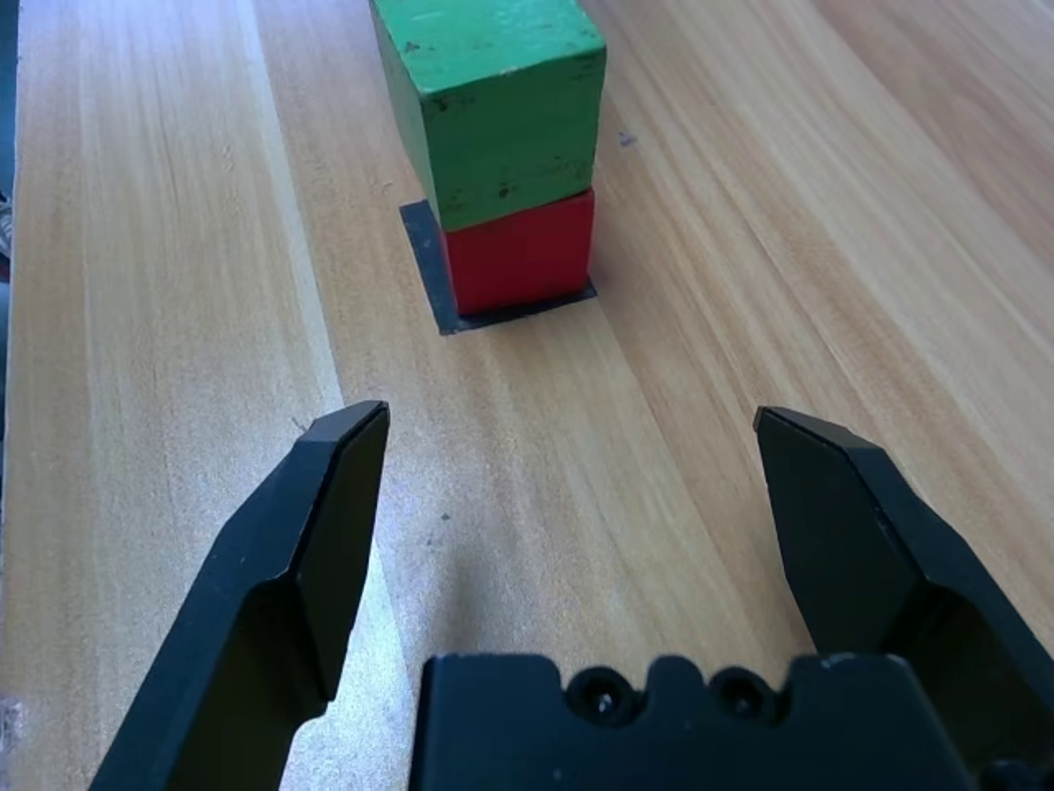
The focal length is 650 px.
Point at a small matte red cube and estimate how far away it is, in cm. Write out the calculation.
Location: (522, 251)
Edges: (451, 275), (591, 238)
Apparent span = √((591 - 451)² + (275 - 238)²) = 145 px
True span ≈ 4.1 cm
Distance from the camera = focal length · true span / apparent span = 650 · 4.1 / 145 = 18.4 cm
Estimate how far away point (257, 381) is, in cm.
18.9
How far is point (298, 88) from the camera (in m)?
0.25
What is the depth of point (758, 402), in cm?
18.3
